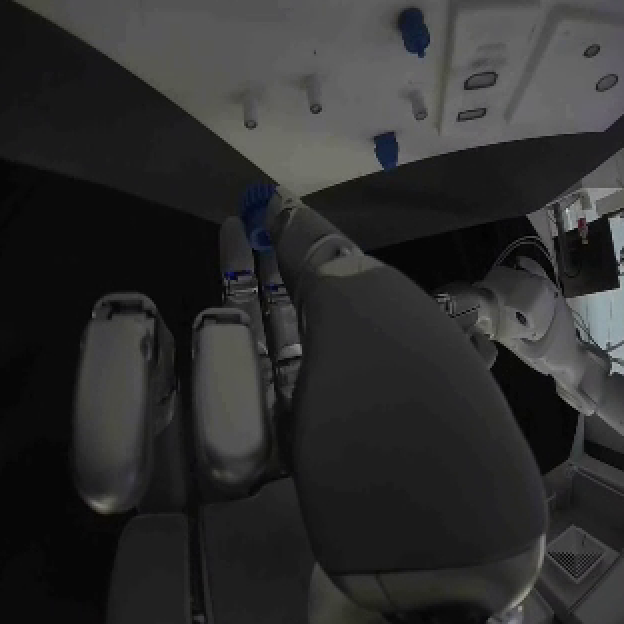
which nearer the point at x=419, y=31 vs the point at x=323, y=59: the point at x=419, y=31
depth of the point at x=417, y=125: 19 cm
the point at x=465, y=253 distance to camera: 102 cm
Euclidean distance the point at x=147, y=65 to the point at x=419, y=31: 14 cm
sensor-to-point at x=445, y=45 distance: 11 cm
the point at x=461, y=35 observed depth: 10 cm
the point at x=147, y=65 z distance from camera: 10 cm
